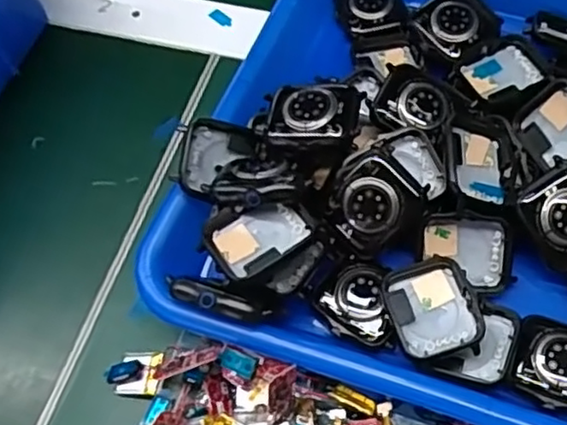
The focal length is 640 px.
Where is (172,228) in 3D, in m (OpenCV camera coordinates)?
(-0.046, 0.008, 0.294)

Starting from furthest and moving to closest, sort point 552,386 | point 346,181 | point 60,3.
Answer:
point 60,3, point 346,181, point 552,386

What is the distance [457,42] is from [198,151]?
141 mm

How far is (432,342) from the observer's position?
0.257 metres

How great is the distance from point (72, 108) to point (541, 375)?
1.064ft

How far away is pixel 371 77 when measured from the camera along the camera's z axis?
31.5 centimetres

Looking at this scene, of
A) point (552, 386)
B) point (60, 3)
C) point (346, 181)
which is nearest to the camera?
point (552, 386)

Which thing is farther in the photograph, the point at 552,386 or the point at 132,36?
the point at 132,36

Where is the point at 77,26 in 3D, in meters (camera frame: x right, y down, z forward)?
(-0.118, -0.110, 0.421)

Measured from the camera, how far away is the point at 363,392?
0.870 feet

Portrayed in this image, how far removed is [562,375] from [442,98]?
137mm

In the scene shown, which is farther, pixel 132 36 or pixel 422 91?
pixel 132 36

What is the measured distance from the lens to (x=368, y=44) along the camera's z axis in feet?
1.116

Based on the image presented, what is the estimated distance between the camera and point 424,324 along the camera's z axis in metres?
0.264

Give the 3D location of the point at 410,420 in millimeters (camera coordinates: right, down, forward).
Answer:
(55, 88, 261)

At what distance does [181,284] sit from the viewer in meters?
0.267

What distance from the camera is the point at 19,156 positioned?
0.408 metres

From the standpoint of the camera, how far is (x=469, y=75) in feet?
1.017

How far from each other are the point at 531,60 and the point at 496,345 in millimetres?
147

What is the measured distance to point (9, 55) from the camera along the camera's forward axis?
0.380 m

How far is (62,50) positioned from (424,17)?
0.726ft

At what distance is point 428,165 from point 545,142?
0.205 ft

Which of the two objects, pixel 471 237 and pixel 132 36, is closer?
pixel 471 237
